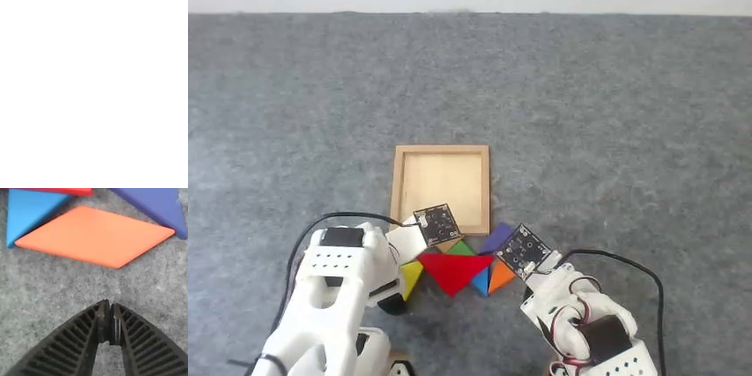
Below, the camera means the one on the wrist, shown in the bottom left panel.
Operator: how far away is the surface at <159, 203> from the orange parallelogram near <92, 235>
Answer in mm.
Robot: Around 37mm.
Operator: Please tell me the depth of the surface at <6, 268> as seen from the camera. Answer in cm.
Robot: That's 13.4cm.
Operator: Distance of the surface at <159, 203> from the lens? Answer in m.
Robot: It's 0.130m away.
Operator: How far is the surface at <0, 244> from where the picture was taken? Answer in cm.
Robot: I'd say 13.4cm.
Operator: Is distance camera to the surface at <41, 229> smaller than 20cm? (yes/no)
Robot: yes
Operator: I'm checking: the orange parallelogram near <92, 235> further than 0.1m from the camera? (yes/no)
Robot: yes
